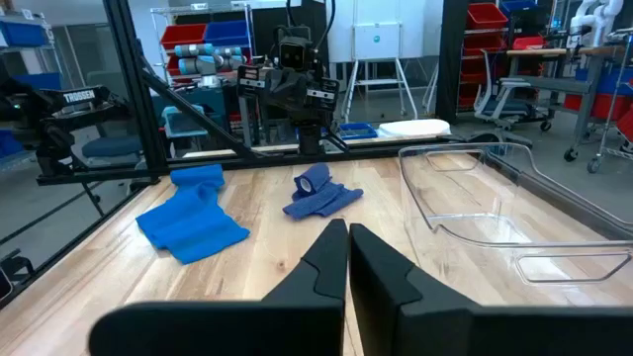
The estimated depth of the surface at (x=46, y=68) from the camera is 11.6 feet.
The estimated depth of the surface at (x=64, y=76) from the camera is 12.1 feet.
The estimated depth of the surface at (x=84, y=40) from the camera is 11.9 feet.
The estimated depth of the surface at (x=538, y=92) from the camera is 11.7 feet.
